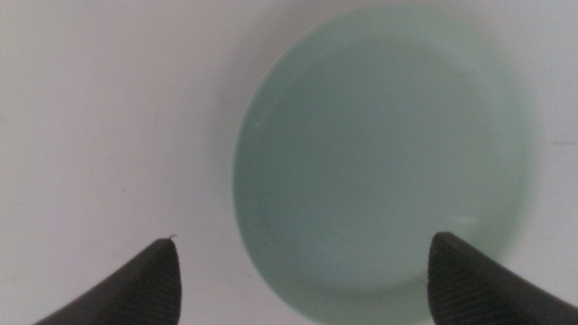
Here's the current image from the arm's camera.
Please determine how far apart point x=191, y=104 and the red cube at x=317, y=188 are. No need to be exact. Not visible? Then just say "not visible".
not visible
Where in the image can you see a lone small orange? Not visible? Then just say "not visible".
not visible
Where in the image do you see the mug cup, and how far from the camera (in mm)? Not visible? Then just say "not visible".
not visible
